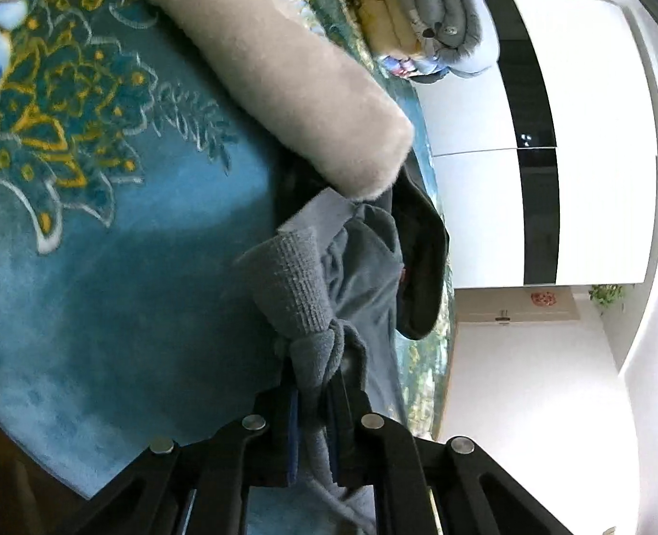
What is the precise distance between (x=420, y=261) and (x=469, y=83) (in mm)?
1595

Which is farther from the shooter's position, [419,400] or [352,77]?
[419,400]

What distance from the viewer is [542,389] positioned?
232.5 centimetres

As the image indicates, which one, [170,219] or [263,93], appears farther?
[263,93]

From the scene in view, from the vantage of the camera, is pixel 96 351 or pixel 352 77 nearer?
pixel 96 351

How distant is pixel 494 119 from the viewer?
1.456 meters

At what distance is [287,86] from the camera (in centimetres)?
22.6

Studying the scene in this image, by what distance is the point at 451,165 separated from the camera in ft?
5.753

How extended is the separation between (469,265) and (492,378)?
1.526 metres

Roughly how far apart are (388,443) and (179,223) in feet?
0.650

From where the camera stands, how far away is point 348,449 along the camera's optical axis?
0.066 meters

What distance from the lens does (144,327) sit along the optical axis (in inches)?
6.41

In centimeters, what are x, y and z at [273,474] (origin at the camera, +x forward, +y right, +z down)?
(5.9, -1.3, 5.1)

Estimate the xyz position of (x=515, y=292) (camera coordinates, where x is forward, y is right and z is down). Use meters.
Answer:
(3.483, 2.604, 0.297)

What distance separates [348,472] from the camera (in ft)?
0.197

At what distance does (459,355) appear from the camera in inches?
121.84

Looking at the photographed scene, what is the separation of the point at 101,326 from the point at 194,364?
0.264 ft
